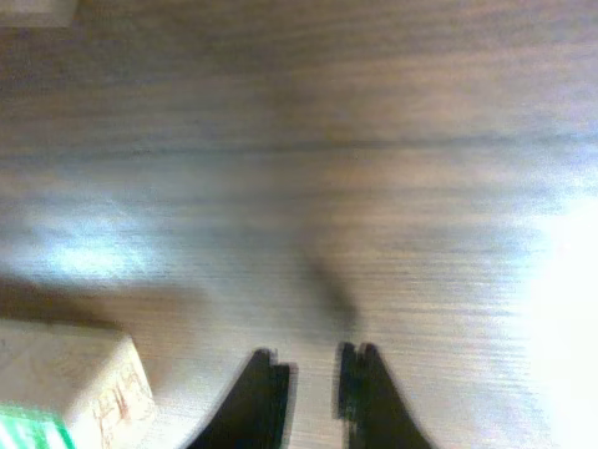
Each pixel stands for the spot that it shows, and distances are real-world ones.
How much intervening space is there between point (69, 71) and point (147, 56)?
0.070 ft

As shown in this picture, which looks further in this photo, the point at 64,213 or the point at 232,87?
the point at 64,213

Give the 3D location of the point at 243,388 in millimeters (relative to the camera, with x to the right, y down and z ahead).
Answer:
(-10, 28, 70)

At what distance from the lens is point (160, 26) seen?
0.269 ft

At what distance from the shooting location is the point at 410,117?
0.078 meters

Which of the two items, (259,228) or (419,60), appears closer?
(419,60)

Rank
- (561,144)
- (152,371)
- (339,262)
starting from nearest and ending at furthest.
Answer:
1. (561,144)
2. (339,262)
3. (152,371)

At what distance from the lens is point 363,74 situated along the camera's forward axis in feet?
0.254

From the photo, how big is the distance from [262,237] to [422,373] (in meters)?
0.054

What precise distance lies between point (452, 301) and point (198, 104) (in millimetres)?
72

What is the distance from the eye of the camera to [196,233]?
0.101m

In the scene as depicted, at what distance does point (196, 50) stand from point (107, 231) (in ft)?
0.179

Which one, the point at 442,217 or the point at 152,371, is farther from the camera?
the point at 152,371

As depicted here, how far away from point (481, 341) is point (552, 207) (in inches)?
1.38

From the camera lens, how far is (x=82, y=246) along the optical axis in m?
0.112

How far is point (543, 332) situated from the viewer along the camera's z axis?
3.57 inches

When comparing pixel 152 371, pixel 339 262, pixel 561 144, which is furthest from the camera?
pixel 152 371

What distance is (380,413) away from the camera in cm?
6.2

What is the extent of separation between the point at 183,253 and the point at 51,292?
52mm

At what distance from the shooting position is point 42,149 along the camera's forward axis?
10.2cm

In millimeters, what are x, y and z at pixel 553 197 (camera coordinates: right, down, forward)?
(49, -5, 78)

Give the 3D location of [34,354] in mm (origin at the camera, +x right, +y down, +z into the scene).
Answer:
(-79, 39, 118)

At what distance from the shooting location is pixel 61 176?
0.104 meters
